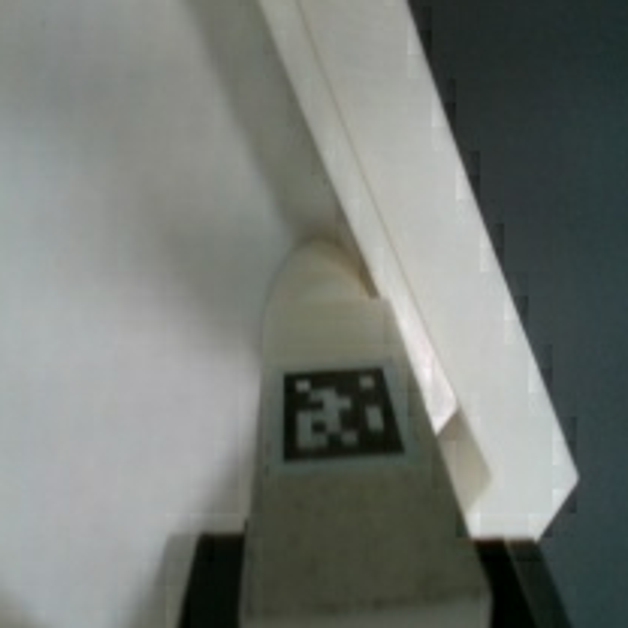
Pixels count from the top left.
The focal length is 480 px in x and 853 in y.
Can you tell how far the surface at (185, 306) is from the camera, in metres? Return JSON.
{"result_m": 0.143}
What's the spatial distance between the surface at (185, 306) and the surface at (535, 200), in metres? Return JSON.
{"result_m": 0.112}
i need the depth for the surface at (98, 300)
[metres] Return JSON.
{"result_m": 0.140}
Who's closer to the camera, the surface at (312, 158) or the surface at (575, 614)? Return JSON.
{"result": "surface at (312, 158)"}
